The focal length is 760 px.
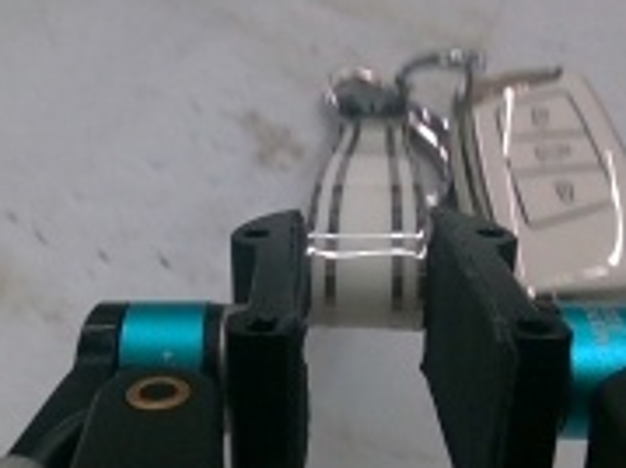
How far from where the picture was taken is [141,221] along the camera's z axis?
179 millimetres

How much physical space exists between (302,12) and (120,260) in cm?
10.0

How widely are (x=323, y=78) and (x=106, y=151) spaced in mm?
63

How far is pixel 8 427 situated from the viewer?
0.484 feet

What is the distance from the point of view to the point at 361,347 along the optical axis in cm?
16.3

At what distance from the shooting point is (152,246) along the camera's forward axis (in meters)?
0.175

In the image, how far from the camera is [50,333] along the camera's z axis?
0.526ft

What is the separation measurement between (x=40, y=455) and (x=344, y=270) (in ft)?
0.185

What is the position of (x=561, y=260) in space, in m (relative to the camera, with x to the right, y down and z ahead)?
(0.051, 0.005, 0.157)

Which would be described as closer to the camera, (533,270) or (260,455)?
(260,455)

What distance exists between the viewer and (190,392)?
0.074 metres

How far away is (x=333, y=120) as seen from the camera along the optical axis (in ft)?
0.663

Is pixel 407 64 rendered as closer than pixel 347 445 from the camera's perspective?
No

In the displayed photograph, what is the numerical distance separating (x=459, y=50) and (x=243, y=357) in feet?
0.532

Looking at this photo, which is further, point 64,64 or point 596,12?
point 596,12

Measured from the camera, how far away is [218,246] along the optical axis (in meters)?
0.176

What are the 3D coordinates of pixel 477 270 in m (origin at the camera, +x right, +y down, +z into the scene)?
(0.020, 0.005, 0.093)
